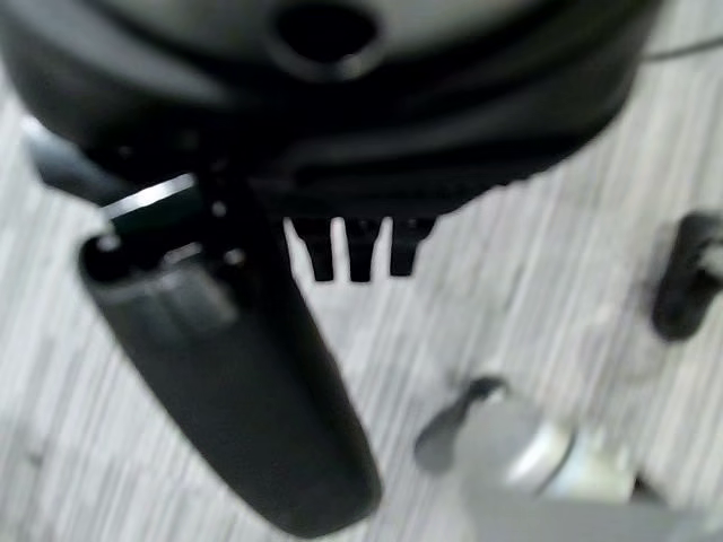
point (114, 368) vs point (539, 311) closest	point (539, 311)
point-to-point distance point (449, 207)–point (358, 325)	49.9 cm
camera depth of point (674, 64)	50.8 cm
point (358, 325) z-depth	56.6 cm
